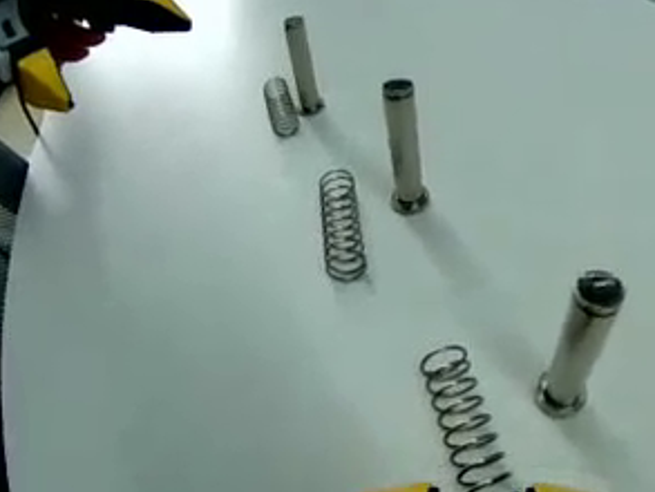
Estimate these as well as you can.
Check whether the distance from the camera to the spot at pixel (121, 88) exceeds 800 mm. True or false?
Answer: False
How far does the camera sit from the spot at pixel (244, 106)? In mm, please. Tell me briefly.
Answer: It's about 298 mm away.
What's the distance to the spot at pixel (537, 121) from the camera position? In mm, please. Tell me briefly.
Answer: 226 mm from the camera.
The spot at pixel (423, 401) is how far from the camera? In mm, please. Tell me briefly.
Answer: Roughly 142 mm from the viewpoint.
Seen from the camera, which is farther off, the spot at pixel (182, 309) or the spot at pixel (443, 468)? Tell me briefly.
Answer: The spot at pixel (182, 309).
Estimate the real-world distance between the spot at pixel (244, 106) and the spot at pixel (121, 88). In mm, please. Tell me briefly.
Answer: About 172 mm apart.
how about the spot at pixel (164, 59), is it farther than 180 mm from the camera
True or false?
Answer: True
